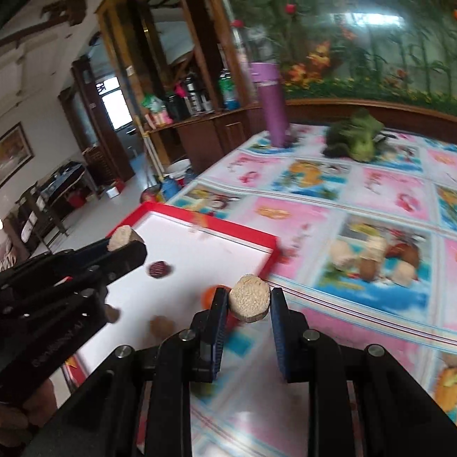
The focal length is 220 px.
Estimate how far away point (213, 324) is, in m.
0.09
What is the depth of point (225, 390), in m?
0.15
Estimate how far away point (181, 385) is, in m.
0.05
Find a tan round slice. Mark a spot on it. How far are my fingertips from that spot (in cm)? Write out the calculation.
Where the fingertips would meet: at (250, 297), depth ≈ 12.9 cm
Tan round slice: at (250, 303), depth ≈ 11.4 cm
Ahead = object depth − fingertip depth = 11.4 − 12.9 = -1.5 cm
Right of the fingertips ≈ 0.0 cm
Down from the fingertips ≈ -0.1 cm
Distance = √(ahead² + right² + down²) = √((-1.5)² + 0.0² + (-0.1)²) = 1.5 cm
